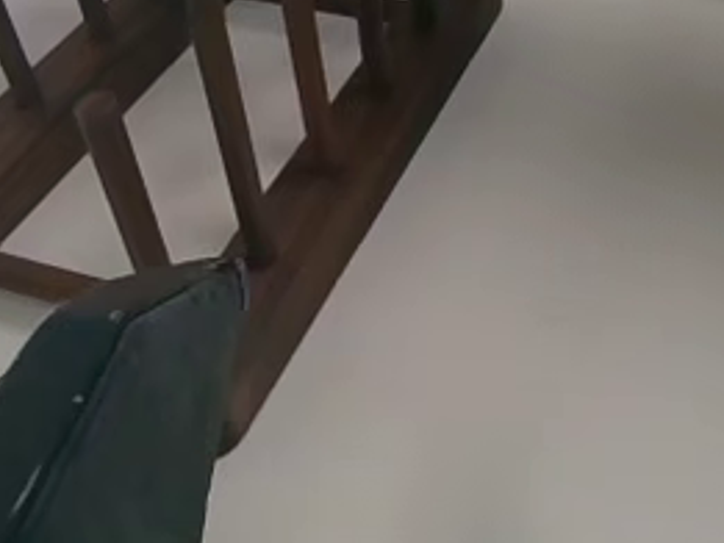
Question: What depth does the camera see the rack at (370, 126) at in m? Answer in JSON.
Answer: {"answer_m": 0.313}

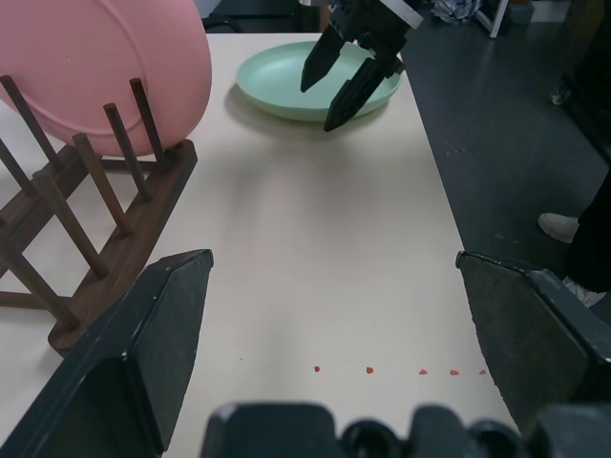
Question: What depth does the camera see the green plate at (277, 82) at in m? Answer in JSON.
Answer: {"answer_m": 0.454}

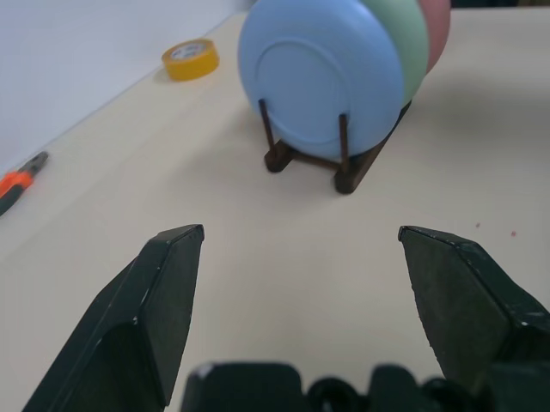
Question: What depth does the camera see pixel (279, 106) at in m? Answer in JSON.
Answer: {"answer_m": 0.342}

